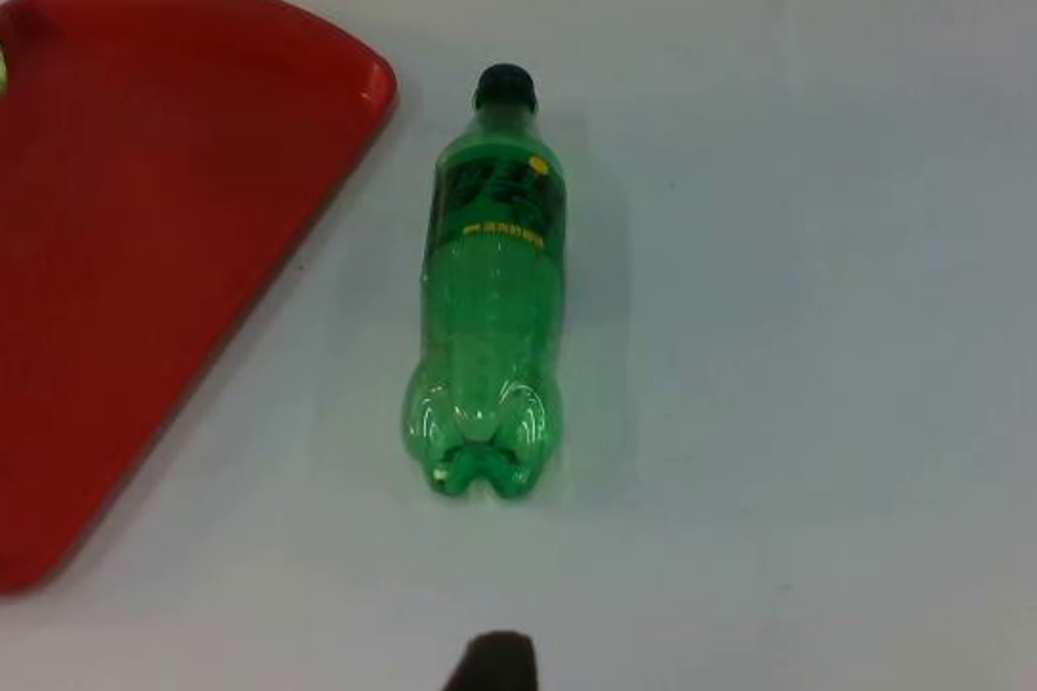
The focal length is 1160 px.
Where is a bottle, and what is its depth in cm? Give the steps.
Position in the image: (484, 409)
Edges: (423, 279), (562, 282)
Apparent size = √((562 − 423)² + (282 − 279)²) = 139 px
Actual size ≈ 5.8 cm
Depth = focal length × actual size ÷ apparent size = 1160 × 5.8 ÷ 139 = 48.4 cm
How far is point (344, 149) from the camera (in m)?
0.603
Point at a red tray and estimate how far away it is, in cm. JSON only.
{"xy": [178, 123], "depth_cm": 62.7}
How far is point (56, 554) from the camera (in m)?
0.448
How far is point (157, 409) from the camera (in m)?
0.494
